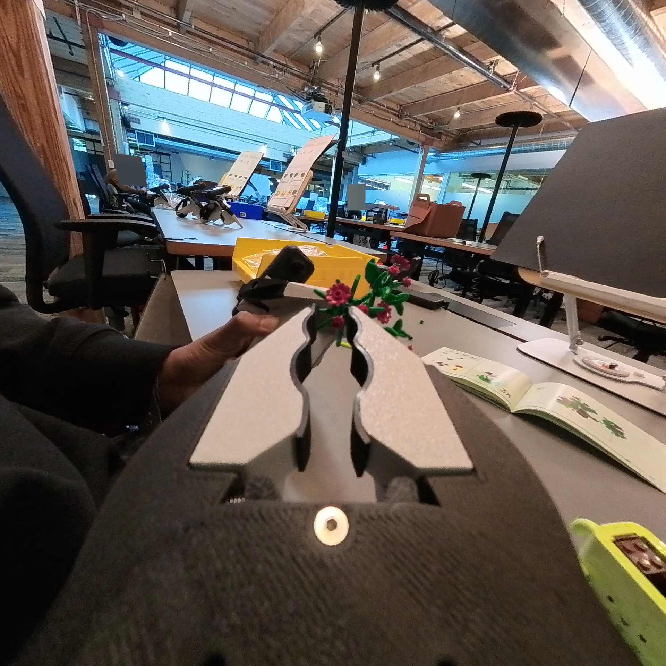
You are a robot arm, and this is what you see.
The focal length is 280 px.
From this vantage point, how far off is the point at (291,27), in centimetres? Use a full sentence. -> The depth of the point at (291,27) is 389.1 cm.
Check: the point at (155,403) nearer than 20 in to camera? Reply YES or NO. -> YES
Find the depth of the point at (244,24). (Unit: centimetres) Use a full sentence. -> The point at (244,24) sits 432.2 cm from the camera.
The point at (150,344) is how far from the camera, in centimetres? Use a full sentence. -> The distance between the lens and the point at (150,344) is 27.1 cm.
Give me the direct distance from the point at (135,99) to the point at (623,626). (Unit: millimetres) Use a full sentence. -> The distance of the point at (135,99) from the point at (623,626) is about 7189 mm.
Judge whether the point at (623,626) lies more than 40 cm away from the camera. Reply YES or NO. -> NO
